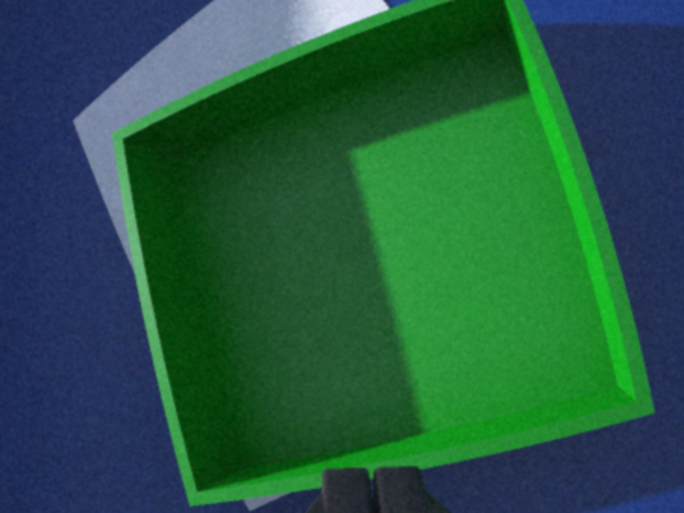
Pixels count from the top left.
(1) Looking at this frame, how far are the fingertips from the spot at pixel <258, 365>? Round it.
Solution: 27 cm
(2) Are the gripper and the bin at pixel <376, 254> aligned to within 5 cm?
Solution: yep
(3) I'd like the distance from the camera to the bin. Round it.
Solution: 35 cm
